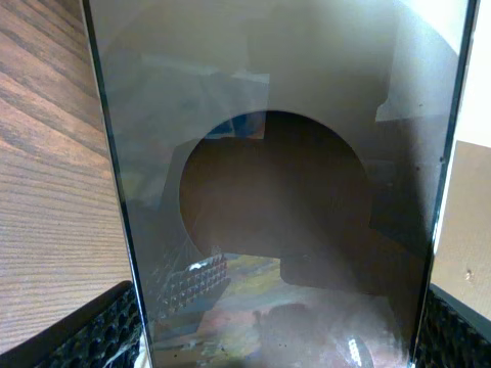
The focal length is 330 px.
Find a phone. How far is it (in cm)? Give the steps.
Position in the image: (281, 100)
Edges: (116, 184), (444, 184)
Apparent span = 444 - 116 = 328 px
True span ≈ 7.7 cm
Depth = focal length × true span / apparent span = 330 × 7.7 / 328 = 7.7 cm
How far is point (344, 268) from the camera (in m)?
0.08
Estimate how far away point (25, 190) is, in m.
0.21
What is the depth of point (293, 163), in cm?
7.6
